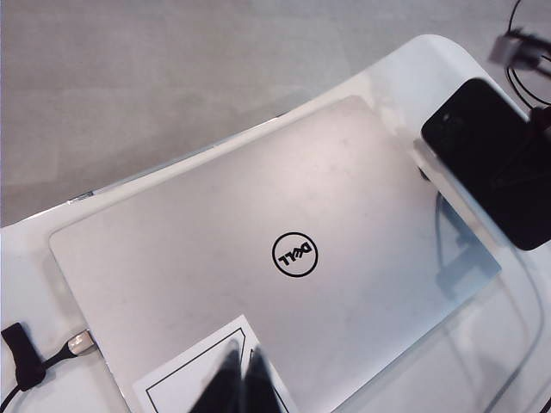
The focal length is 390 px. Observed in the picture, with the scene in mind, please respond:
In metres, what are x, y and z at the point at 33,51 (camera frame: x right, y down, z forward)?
(-0.769, -0.482, 1.205)

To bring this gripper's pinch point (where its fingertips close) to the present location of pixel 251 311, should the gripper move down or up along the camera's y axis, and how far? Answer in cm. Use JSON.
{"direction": "down", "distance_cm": 4.4}

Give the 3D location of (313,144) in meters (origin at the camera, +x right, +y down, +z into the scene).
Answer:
(0.030, -0.063, 0.384)

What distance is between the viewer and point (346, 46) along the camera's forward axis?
1.451m

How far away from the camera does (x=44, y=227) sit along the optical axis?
0.326 meters

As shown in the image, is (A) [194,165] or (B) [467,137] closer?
(A) [194,165]

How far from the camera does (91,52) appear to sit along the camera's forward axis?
1242 millimetres

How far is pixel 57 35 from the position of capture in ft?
4.081

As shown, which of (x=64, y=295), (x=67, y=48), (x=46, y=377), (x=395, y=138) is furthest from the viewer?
(x=67, y=48)

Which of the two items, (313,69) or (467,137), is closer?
(467,137)

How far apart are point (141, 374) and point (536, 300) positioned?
0.361 meters

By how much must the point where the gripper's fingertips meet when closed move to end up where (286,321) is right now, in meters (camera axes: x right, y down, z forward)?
(0.012, 0.052, 0.215)

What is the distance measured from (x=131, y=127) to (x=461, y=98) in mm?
987

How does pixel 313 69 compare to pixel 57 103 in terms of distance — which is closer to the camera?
pixel 57 103

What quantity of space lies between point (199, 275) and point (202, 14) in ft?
4.344

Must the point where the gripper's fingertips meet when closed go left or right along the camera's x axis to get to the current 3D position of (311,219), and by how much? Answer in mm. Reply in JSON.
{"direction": "right", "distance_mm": 35}

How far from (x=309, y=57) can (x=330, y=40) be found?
12.3 cm

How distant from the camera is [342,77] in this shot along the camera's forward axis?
1384mm

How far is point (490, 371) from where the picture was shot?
343 mm

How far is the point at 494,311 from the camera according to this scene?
1.204 ft

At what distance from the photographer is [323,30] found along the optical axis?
1462mm

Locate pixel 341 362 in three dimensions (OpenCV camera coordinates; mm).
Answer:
(46, 121, 305)

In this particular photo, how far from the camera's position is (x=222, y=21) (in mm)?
1392

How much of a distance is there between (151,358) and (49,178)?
3.127 feet

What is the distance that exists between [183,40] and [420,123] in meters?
1.114

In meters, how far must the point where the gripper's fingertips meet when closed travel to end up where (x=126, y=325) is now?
0.226

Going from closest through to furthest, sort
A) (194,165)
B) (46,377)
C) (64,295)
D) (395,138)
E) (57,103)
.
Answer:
1. (46,377)
2. (64,295)
3. (194,165)
4. (395,138)
5. (57,103)
